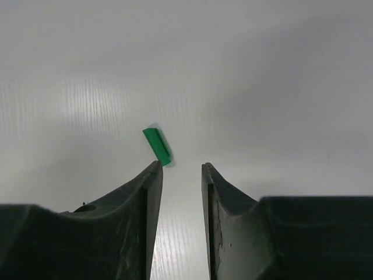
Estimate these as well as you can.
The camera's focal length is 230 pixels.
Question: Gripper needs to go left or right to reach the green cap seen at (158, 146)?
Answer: left

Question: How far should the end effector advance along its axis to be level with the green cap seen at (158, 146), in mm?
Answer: 57 mm

